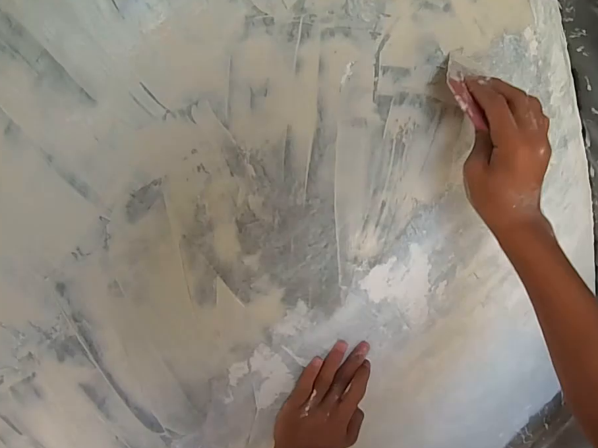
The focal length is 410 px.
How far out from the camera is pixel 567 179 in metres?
0.49

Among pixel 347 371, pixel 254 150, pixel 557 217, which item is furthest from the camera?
pixel 557 217

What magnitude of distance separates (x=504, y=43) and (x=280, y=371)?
435 mm

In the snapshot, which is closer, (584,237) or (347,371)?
(347,371)

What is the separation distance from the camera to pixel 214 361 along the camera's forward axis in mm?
397

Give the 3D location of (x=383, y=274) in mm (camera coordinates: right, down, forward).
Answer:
(92, 55, 433)

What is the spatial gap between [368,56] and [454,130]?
0.13m

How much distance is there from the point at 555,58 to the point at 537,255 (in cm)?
27.5

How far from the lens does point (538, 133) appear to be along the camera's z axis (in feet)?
0.96

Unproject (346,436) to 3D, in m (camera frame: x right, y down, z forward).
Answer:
(0.044, 0.260, 0.449)

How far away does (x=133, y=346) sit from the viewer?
35.2 cm

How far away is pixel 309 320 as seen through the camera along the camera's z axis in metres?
0.42

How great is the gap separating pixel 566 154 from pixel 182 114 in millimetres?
487

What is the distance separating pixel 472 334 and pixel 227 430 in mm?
373

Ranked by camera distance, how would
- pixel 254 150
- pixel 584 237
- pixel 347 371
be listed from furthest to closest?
pixel 584 237, pixel 347 371, pixel 254 150

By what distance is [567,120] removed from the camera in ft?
1.44

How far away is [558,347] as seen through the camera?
0.28 meters

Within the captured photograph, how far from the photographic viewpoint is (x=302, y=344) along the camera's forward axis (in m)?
0.43

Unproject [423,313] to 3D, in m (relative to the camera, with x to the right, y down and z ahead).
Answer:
(0.152, 0.113, 0.480)

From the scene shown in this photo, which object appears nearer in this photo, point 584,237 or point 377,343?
point 377,343

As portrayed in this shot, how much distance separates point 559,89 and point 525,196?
22.9 centimetres

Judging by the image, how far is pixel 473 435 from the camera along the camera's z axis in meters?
0.73

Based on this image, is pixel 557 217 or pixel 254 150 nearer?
pixel 254 150
